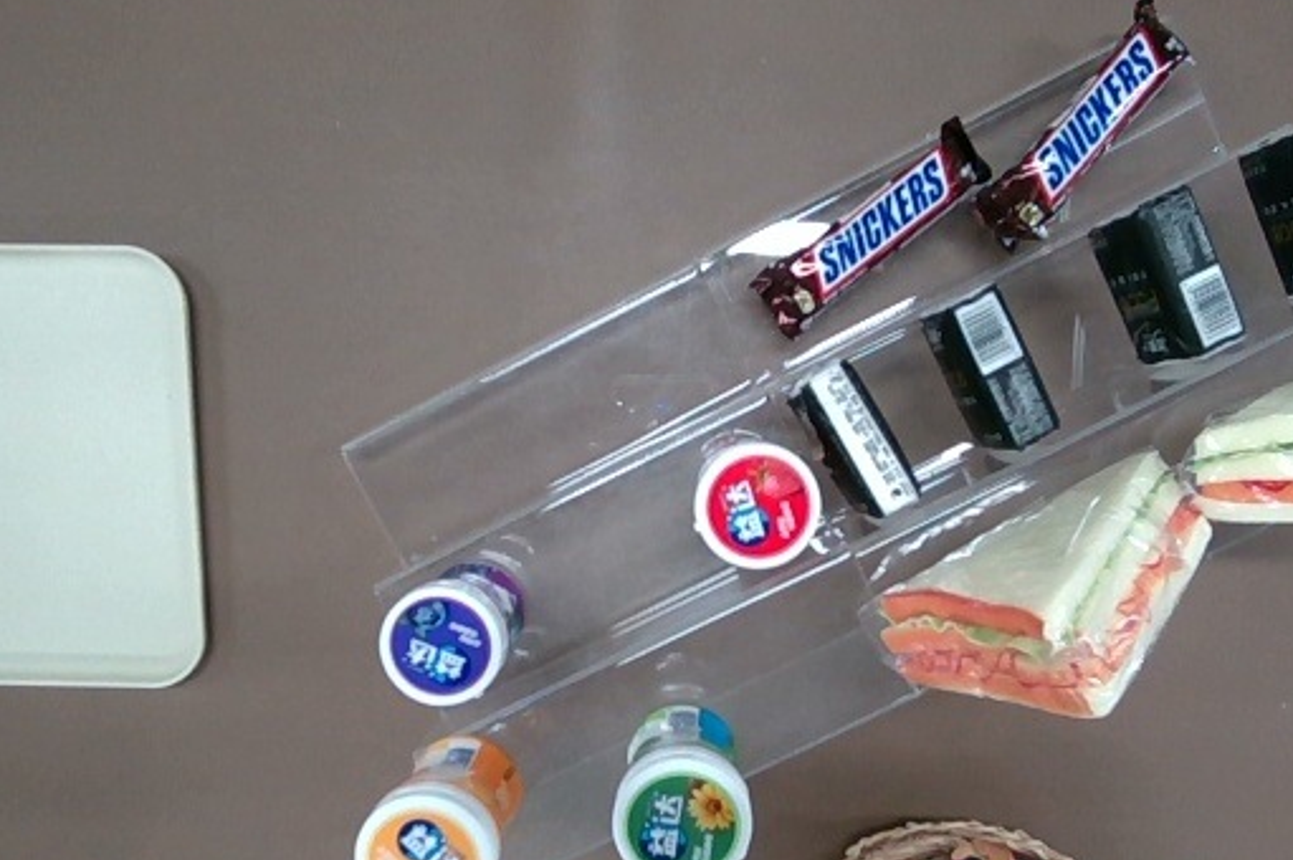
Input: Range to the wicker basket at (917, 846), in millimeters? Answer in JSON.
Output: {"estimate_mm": 562}
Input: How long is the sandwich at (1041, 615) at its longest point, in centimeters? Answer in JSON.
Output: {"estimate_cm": 13.8}
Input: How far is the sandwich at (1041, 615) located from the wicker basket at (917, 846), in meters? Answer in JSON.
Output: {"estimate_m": 0.263}
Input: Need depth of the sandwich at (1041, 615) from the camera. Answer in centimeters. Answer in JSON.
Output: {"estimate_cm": 34.2}
